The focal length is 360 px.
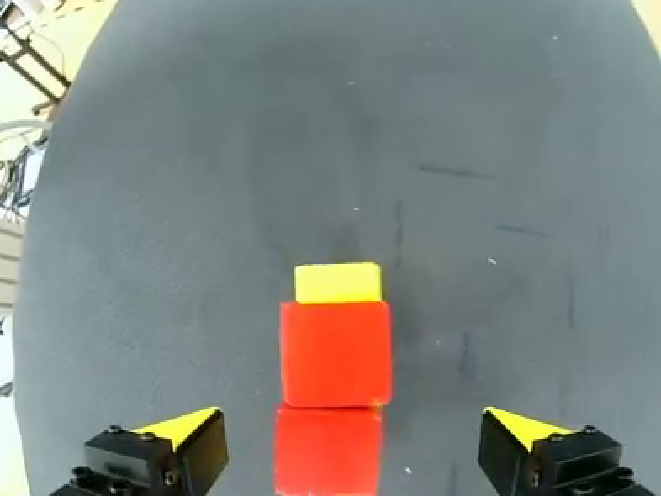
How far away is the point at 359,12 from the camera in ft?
0.863

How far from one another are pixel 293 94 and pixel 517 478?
0.260 m

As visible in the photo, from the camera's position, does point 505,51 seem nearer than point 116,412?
No

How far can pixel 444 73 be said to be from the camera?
9.68 inches

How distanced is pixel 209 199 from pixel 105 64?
22.0cm

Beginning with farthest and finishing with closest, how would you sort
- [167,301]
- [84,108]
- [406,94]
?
[84,108] > [406,94] > [167,301]

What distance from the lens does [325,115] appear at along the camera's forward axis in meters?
0.242

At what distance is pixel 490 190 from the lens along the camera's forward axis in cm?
22.5

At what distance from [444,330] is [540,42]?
0.929ft

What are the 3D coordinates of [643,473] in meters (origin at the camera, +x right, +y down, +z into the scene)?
(0.270, 0.189, 0.169)

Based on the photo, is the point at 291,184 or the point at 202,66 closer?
the point at 291,184

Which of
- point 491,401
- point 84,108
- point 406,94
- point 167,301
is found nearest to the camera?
point 491,401

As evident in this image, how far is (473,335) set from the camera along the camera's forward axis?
0.207m

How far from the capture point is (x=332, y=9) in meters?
0.265

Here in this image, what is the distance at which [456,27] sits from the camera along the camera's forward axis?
10.10 inches

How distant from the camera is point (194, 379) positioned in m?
0.210

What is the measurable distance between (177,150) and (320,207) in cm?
12.0

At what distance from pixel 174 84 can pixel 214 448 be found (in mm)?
276

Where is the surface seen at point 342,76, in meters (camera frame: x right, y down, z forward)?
(0.006, -0.131, 0.248)

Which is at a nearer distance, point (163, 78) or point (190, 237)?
point (190, 237)

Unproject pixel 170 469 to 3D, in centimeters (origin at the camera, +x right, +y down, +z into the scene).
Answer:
(-4.0, 5.1, 6.7)

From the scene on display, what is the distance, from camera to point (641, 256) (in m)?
0.209

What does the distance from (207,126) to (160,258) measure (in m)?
0.101
